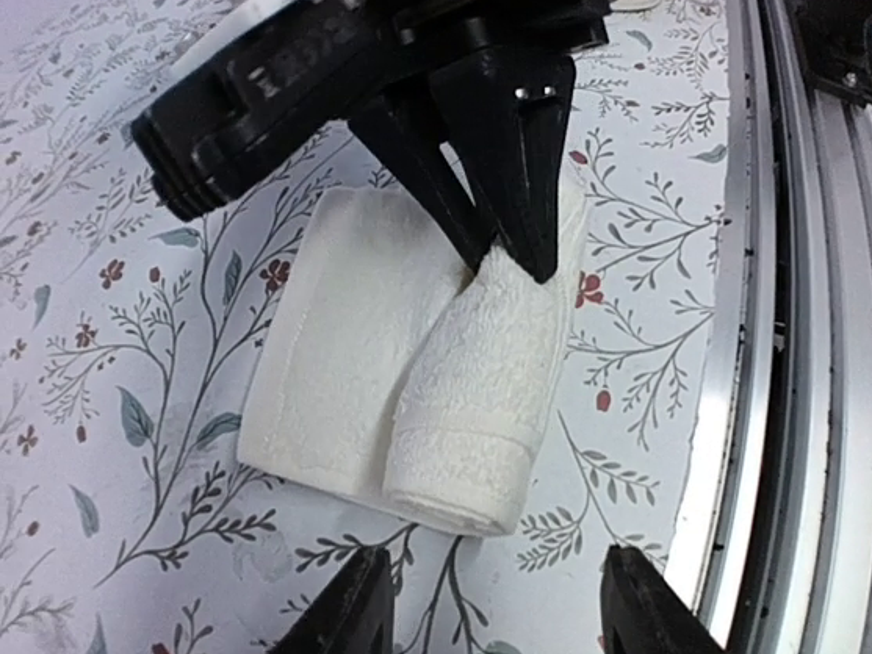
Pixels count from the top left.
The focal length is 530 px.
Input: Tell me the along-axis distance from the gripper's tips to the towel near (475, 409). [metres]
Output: I'd say 0.054 meters.
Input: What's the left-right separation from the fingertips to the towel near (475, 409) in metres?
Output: Roughly 0.006 meters left for the towel near (475, 409).
